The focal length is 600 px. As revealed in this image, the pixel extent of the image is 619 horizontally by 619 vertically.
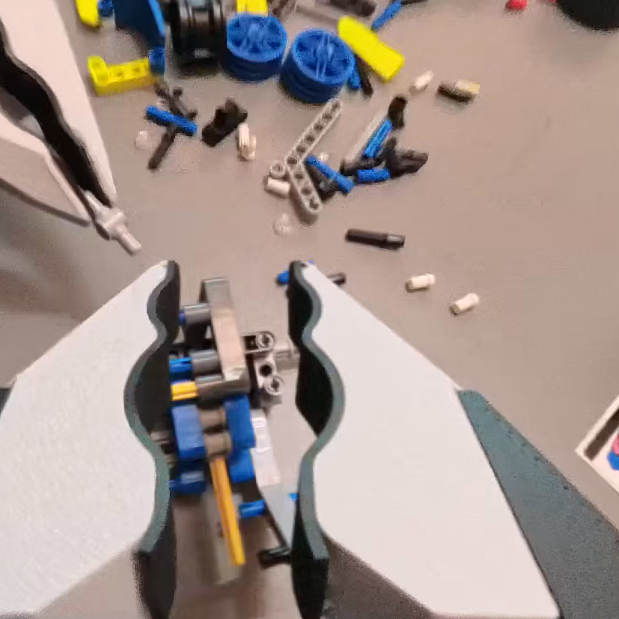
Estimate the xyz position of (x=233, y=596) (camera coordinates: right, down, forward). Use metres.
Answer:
(-0.026, 0.093, 0.191)

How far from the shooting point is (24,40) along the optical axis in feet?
0.558

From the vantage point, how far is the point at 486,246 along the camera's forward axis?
27.7 cm

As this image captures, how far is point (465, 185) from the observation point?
29.0 cm

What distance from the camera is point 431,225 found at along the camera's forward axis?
275 mm

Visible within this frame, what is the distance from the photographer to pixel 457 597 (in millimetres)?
67

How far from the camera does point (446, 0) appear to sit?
0.345 metres

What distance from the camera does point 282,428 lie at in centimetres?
21.9

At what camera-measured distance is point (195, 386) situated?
17.8cm

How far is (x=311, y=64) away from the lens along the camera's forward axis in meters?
0.281
